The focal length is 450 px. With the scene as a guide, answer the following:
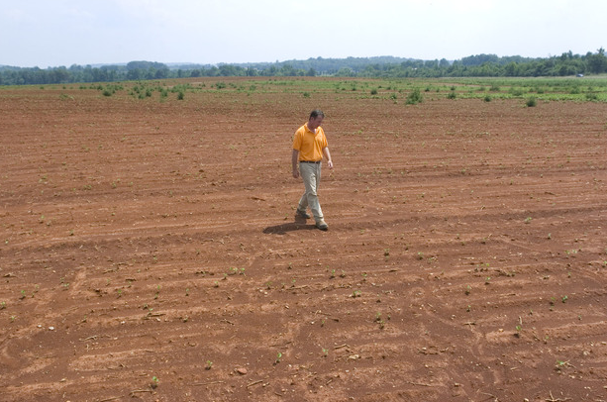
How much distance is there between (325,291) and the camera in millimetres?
5709

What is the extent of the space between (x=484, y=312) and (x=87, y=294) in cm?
485

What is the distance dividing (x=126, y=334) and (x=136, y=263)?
5.73 feet

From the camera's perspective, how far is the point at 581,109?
26132 millimetres

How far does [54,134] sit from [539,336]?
16.5 metres

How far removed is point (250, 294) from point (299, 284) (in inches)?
26.4

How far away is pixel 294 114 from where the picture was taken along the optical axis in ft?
74.9

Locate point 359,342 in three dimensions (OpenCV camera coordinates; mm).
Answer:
(596, 1492, 4740)

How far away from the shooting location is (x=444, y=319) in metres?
5.19

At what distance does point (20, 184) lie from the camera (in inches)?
396

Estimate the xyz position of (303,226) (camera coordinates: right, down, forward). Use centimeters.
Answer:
(0, 44, 784)

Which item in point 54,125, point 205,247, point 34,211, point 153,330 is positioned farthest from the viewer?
point 54,125

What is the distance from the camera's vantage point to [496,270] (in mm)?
6289

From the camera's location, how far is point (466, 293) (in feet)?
18.7

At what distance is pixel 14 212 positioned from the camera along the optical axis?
8.37 metres

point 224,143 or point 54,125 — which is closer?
point 224,143

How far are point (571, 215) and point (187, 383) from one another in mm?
7675

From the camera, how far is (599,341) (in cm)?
485

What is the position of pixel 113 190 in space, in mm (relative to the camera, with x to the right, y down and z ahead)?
(-4124, -225, 9722)

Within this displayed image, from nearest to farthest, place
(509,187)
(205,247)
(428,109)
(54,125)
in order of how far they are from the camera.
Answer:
1. (205,247)
2. (509,187)
3. (54,125)
4. (428,109)

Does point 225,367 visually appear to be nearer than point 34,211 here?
Yes

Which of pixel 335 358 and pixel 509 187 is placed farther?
pixel 509 187

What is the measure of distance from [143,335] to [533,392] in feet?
12.8
